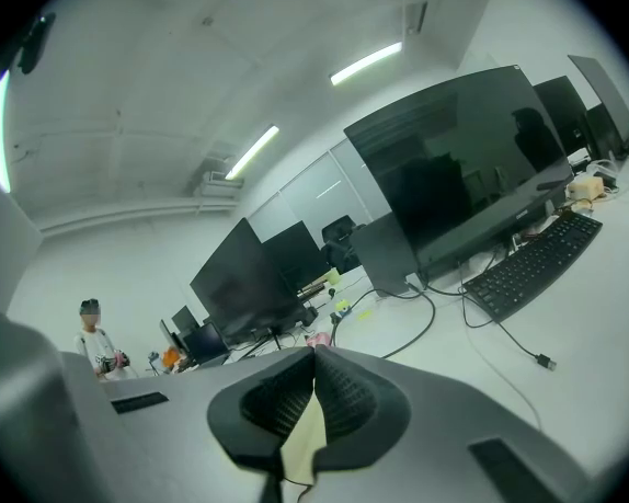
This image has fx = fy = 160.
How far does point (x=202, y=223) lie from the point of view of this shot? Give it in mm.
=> 3249 millimetres or so.
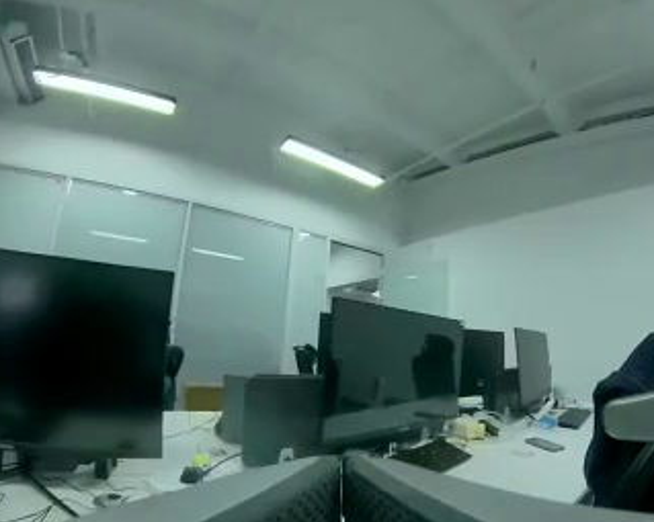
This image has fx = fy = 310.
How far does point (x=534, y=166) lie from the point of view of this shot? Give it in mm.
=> 3474 millimetres or so.
